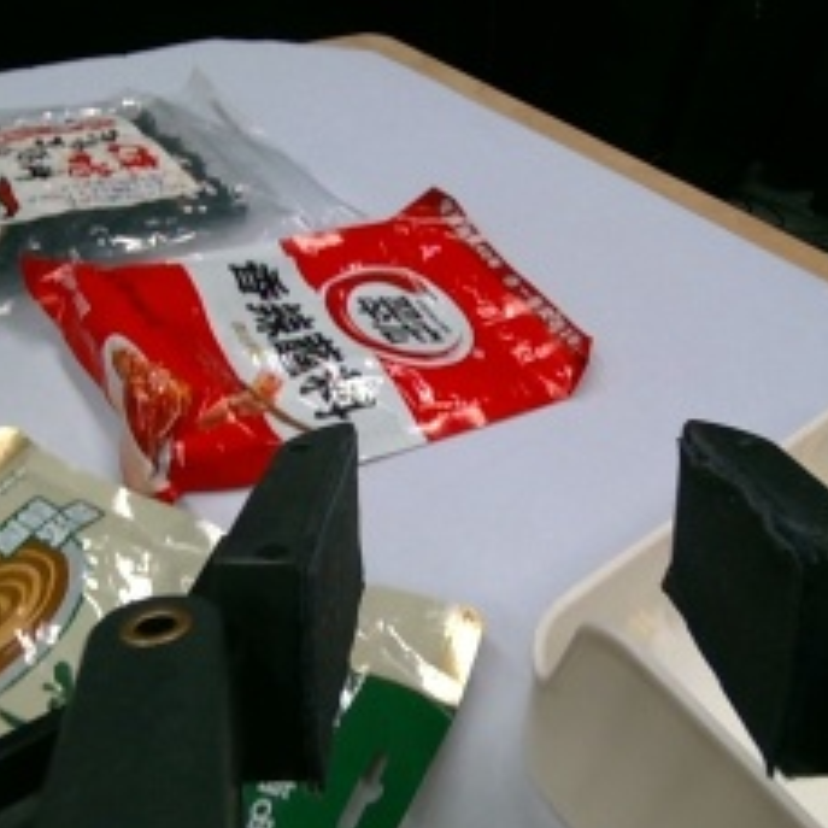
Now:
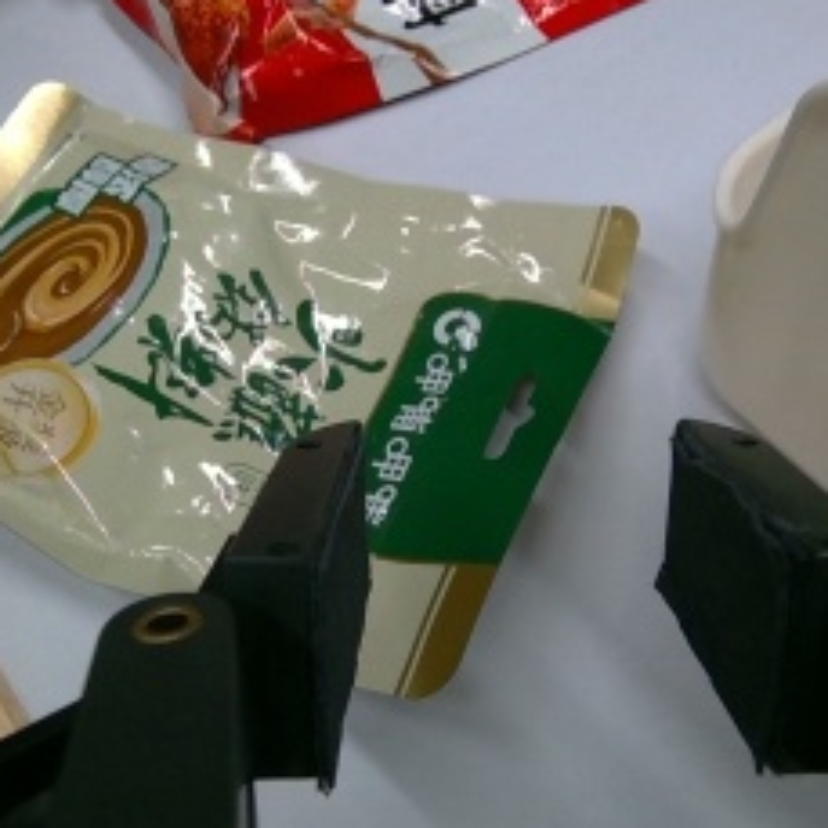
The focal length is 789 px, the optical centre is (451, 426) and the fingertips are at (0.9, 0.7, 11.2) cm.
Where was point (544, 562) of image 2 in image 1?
out of view
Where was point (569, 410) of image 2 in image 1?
[413, 788]
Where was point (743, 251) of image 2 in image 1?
[552, 695]
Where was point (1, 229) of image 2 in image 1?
out of view
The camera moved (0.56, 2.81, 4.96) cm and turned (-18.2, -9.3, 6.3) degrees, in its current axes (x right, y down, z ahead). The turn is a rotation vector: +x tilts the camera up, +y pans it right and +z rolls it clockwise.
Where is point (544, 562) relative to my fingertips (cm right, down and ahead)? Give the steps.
Match in image 1: out of view, so can't triangulate
Estimated depth ~ 16.6 cm
Right of the camera = (x - centre x) * depth / focal length = (544 - 451) * 16.6 / 789 = 2.0 cm
Down from the camera = (y - centre y) * depth / focal length = (562 - 426) * 16.6 / 789 = 2.9 cm
Offset = (right, down, depth) - fingertips = (2.0, 2.9, 16.6) - (0.9, 0.7, 11.2) = (1.1, 2.2, 5.4) cm
Between the fingers? no
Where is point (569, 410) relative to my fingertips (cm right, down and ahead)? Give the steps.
Match in image 1: (413, 788)
Lens distortion: small
Corrected for the turn = (413, 788) rotated by (18.2, 9.3, -6.3) degrees = (564, 512)
Disparity in y = 512 - 410 = 102 px
Pixels from centre = 512 - 426 = 86 px
Depth = (focal length * move down - pixels from centre * move ahead) / disparity = (789 * 2.81 - 86 * 4.96) / 102 = (2217.09 - 426.56) / 102 = 1790.53 / 102 = 17.6 cm
Right of the camera = (x - centre x) * depth / focal length = (569 - 451) * 17.6 / 789 = 2.6 cm
Down from the camera = (y - centre y) * depth / focal length = (410 - 426) * 17.6 / 789 = -0.4 cm
Offset = (right, down, depth) - fingertips = (2.6, -0.4, 17.6) - (0.9, 0.7, 11.2) = (1.7, -1.1, 6.4) cm
Between the fingers? no
